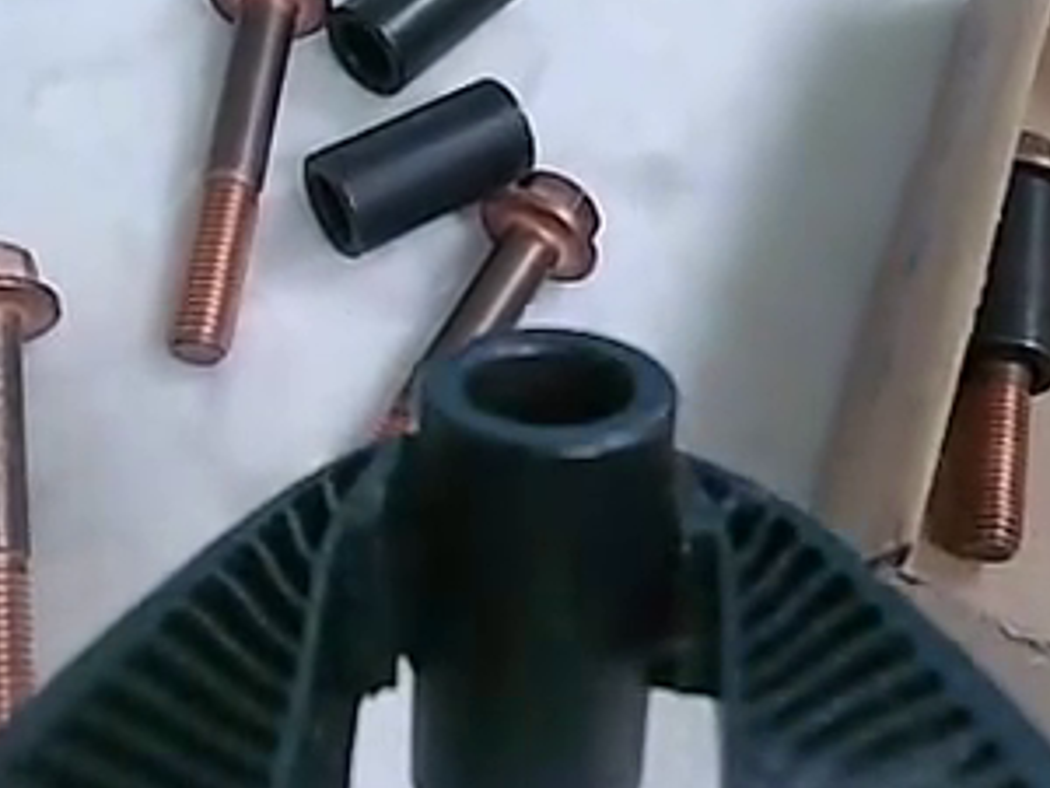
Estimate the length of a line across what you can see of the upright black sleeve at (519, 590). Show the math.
True size: about 2.2 cm
Edges: (400, 595), (673, 584)
Apparent size = sqrt((673 - 400)^2 + (595 - 584)^2) = 273 px
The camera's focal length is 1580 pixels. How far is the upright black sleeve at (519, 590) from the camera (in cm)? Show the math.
Distance from the camera = focal length * true size / apparent size = 1580 * 2.2 / 273 = 12.7 cm
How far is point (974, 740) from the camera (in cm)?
9.5
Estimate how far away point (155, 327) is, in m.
0.245
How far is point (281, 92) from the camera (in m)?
0.275
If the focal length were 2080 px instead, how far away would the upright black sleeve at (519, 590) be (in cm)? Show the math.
Distance from the camera = focal length * true size / apparent size = 2080 * 2.2 / 273 = 16.8 cm
